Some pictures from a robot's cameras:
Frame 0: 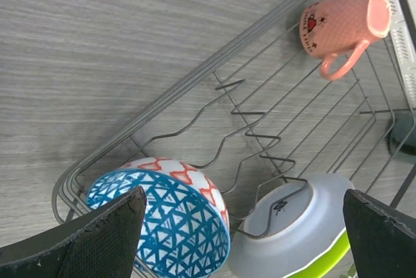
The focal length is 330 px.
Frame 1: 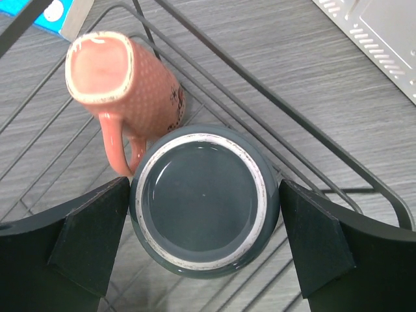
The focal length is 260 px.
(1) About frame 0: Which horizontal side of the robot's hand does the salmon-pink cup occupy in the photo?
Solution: Right.
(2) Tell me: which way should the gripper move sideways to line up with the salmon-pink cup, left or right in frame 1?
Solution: Left.
